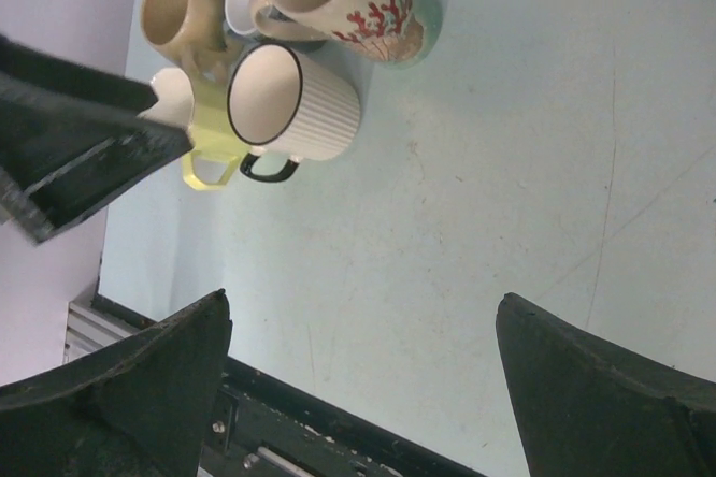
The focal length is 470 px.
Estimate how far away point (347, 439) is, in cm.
46.3
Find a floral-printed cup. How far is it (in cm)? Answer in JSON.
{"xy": [368, 18], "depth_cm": 33.7}
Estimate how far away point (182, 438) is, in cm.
10.9
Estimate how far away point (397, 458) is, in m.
0.435
